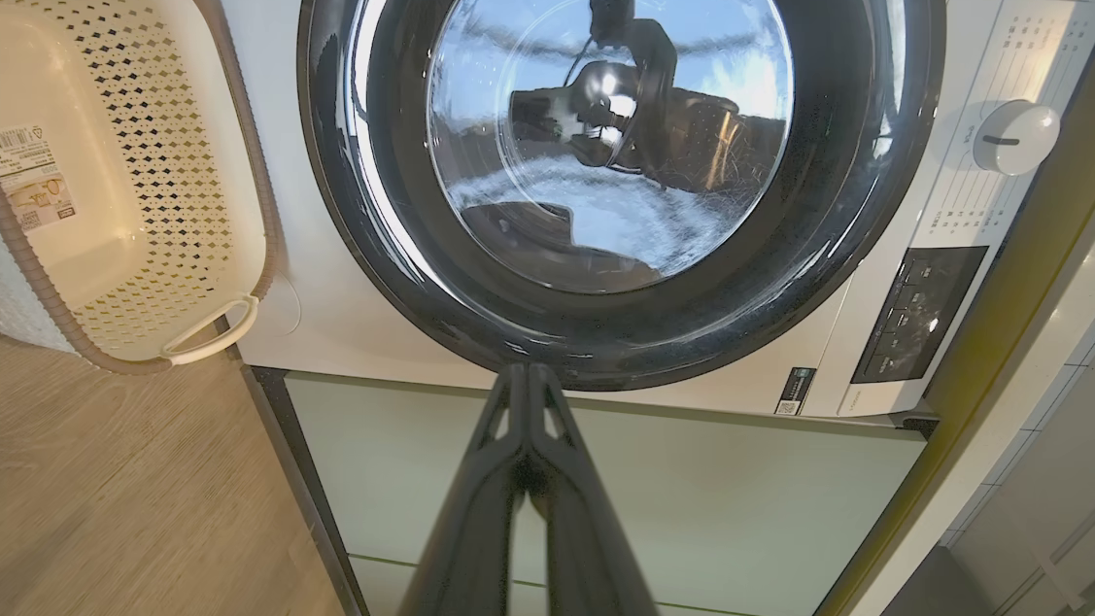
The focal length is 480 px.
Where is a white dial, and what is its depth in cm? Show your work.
Position in the image: (1016, 136)
Edge pixels: (1004, 174), (1027, 100)
Span in the image = √((1027 - 1004)² + (174 - 100)²) = 77 px
True span ≈ 5.7 cm
Depth = focal length · true span / span in the image = 480 · 5.7 / 77 = 35.5 cm
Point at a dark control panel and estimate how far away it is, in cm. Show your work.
Position in the image: (917, 309)
Edge pixels: (884, 382), (948, 247)
Span in the image = √((948 - 884)² + (382 - 247)²) = 149 px
True span ≈ 14.8 cm
Depth = focal length · true span / span in the image = 480 · 14.8 / 149 = 47.7 cm
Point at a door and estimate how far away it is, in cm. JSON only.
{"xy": [880, 163], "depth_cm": 36.6}
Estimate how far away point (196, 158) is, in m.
0.46
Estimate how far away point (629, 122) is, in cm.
40.9
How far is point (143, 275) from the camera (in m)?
0.47
